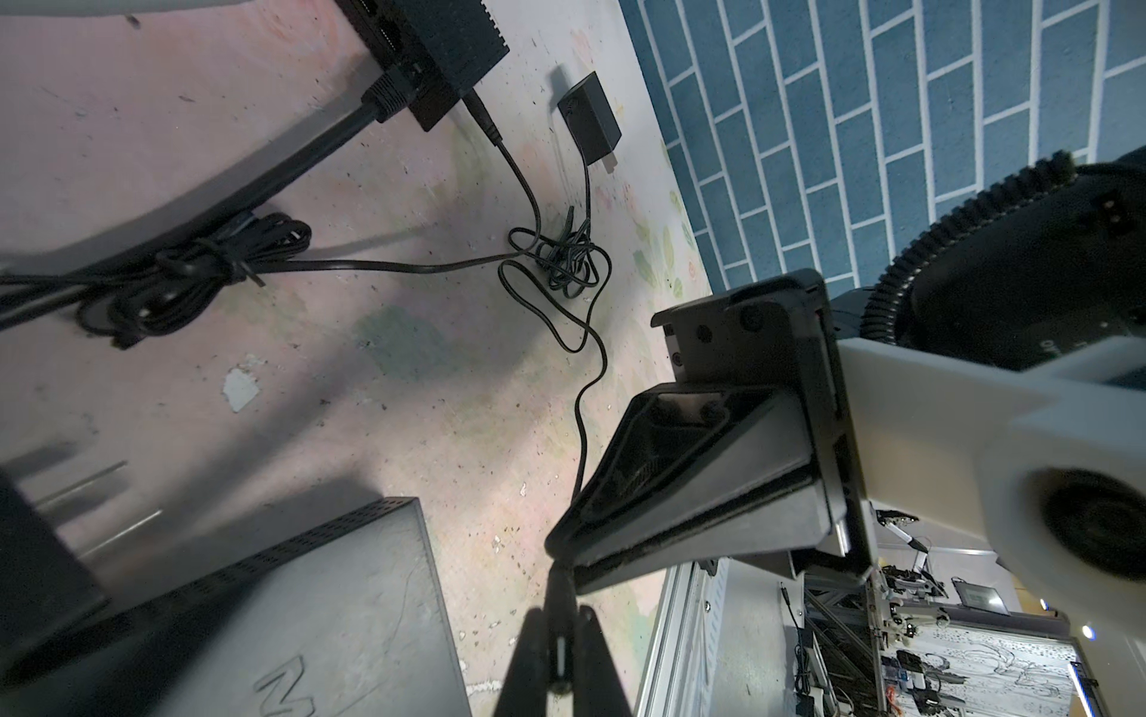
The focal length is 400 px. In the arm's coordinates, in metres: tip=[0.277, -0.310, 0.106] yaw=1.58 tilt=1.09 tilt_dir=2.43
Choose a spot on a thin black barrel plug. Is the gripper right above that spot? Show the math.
Thin black barrel plug: pixel (559, 584)
Spot straight below the gripper: (386, 587)
Offset right in the picture ≈ 0.004 m
Offset up in the picture ≈ 0.007 m
Picture right, in the arm's axes = (cos(yaw), sin(yaw)) = (cos(1.58), sin(1.58)) = (-0.009, 1.000)
Picture up, in the arm's axes = (-sin(yaw), cos(yaw)) = (-1.000, -0.009)
Move = offset right * picture right + offset up * picture up = 0.004 * (-0.009, 1.000) + 0.007 * (-1.000, -0.009) = (-0.007, 0.004) m
Target = tip + move = (0.277, -0.310) + (-0.007, 0.004) = (0.270, -0.306) m
Distance to move = sqrt((-0.007)^2 + 0.004^2) = 0.008 m
Lined up (within 0.02 m)? 0.008 < 0.02, so yes
